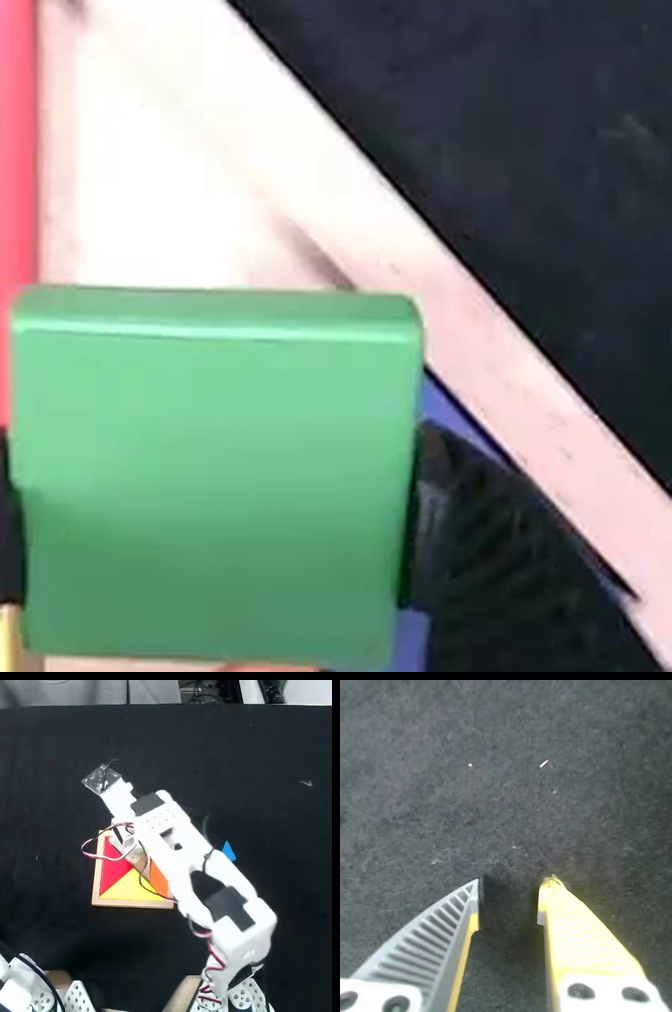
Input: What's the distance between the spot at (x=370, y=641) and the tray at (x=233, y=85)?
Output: About 60 mm.
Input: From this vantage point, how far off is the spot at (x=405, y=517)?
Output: Looks like 125 mm.
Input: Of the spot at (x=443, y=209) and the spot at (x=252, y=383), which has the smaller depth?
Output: The spot at (x=252, y=383) is nearer.
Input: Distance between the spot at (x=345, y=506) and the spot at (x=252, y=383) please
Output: About 16 mm.
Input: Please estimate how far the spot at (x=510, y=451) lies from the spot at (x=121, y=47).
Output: 64 mm
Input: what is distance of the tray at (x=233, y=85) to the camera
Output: I'd say 135 mm.
